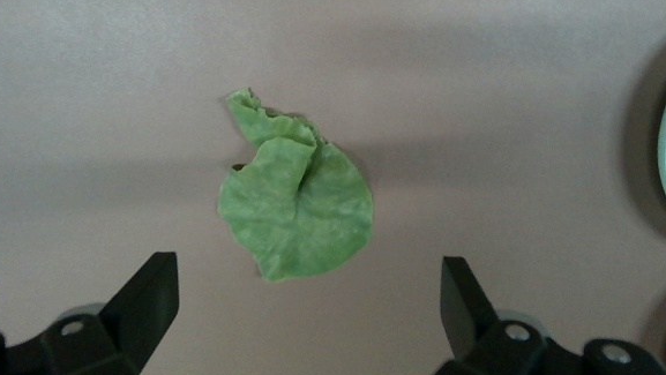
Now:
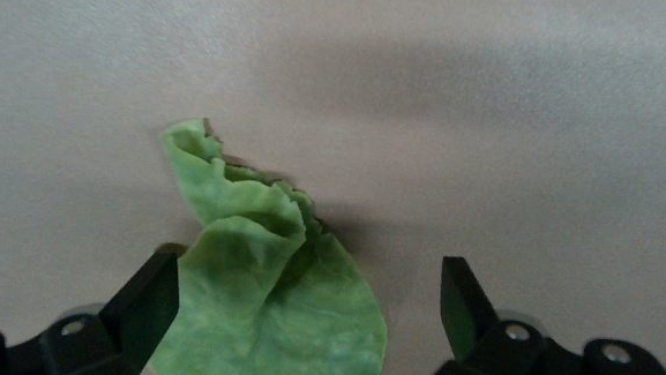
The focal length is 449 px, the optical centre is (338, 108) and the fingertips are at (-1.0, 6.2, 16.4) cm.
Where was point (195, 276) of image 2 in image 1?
[257, 176]
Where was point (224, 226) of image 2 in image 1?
[270, 144]
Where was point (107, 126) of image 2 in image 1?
[192, 100]
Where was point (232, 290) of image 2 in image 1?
[279, 180]
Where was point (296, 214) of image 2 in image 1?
[309, 134]
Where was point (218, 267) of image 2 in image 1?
[270, 168]
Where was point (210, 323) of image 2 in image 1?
[269, 204]
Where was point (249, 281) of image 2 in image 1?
[288, 174]
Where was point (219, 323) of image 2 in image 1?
[274, 203]
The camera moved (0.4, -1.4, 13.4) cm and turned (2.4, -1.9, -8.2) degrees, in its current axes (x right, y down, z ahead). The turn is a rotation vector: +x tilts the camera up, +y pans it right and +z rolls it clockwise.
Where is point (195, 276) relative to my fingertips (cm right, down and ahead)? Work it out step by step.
Same point in image 1: (257, 176)
Lens distortion: small
Without the rotation = (257, 176) rotated by (-2.4, 1.9, 8.2) degrees = (262, 184)
Shift in y = 184 − 276 = -92 px
Pixels from centre = 184 − 108 = 76 px
Depth = (focal length × move down − pixels from centre × move ahead) / shift = (449 × (-1.4) − 76 × 13.4) / (-92) = (-628.6 − 1018.4) / (-92) = -1647 / (-92) = 17.9 cm
Right of the camera = (x − centre x) × depth / focal length = (195 − 338) × 17.9 / 449 = -5.7 cm
Down from the camera = (y − centre y) × depth / focal length = (276 − 108) × 17.9 / 449 = 6.7 cm
From the fingertips = (right, down, depth) − fingertips = (-5.7, 6.7, 17.9) − (-1.0, 6.2, 16.4) = (-4.7, 0.5, 1.5) cm
Would closing now pinch that exact spot? maybe
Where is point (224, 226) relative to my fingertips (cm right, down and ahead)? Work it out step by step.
Same point in image 1: (270, 144)
Lens distortion: small
Without the rotation = (270, 144) rotated by (-2.4, 1.9, 8.2) degrees = (279, 154)
Shift in y = 154 − 226 = -72 px
Pixels from centre = 154 − 108 = 46 px
Depth = (focal length × move down − pixels from centre × move ahead) / shift = (449 × (-1.4) − 46 × 13.4) / (-72) = (-628.6 − 616.4) / (-72) = -1245 / (-72) = 17.3 cm
Right of the camera = (x − centre x) × depth / focal length = (224 − 338) × 17.3 / 449 = -4.4 cm
Down from the camera = (y − centre y) × depth / focal length = (226 − 108) × 17.3 / 449 = 4.5 cm
From the fingertips = (right, down, depth) − fingertips = (-4.4, 4.5, 17.3) − (-1.0, 6.2, 16.4) = (-3.4, -1.7, 0.9) cm
Would closing now pinch that exact spot? maybe
